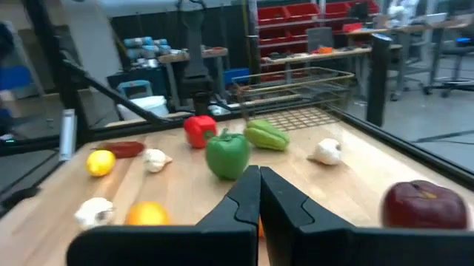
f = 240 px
[request] If you stood beside the camera facing the same way as the lens, which side is the white garlic bulb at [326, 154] on, right or left?
[reply] Right.
[request] If every pixel's x were replaced by width minus x, which side would the white garlic bulb land on, right or left?
[reply] Left.
